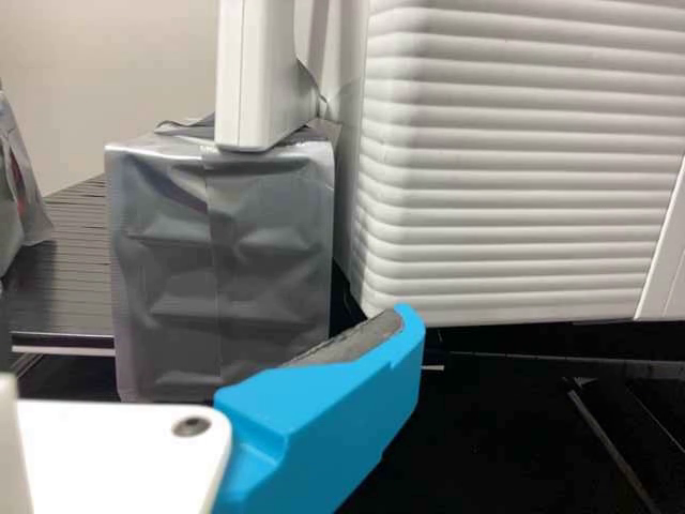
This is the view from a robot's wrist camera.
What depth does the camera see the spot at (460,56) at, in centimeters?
about 16.3 centimeters
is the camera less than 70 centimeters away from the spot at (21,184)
yep
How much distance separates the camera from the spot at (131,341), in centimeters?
about 20.4 centimeters
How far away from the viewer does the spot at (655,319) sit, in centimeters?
about 20.9 centimeters
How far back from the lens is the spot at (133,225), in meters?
about 0.188 meters
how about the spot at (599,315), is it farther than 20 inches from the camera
nope
